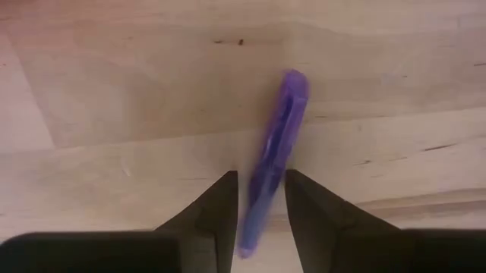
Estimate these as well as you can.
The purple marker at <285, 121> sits 3 cm from the gripper's fingertips.
